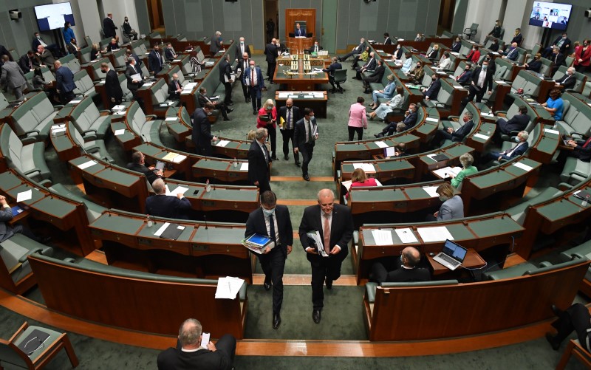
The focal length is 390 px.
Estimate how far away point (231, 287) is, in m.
3.838
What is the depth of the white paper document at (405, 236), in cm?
485.9
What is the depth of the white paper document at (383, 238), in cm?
484.0
